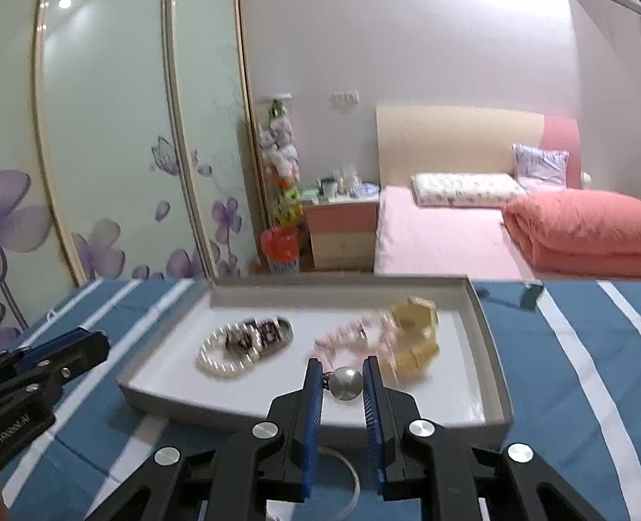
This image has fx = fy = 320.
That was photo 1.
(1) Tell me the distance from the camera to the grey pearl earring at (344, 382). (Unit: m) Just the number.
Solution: 0.11
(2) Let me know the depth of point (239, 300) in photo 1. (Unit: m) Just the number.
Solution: 0.41
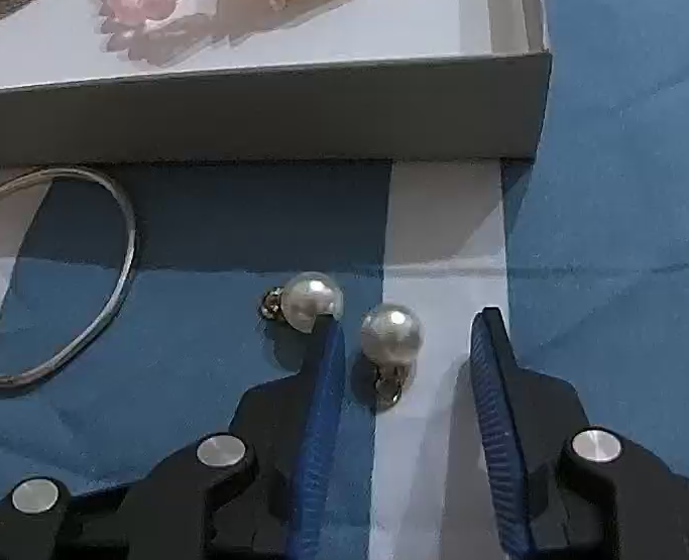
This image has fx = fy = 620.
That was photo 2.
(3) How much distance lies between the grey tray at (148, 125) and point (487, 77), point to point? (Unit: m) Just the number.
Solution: 0.09
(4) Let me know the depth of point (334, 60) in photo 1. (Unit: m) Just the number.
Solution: 1.91
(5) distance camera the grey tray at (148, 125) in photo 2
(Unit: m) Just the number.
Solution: 0.15
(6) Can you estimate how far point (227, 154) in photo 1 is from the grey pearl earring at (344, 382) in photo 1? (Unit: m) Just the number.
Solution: 2.01
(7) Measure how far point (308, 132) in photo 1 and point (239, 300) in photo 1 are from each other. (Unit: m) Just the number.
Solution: 2.00
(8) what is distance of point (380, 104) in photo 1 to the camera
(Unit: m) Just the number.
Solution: 1.98
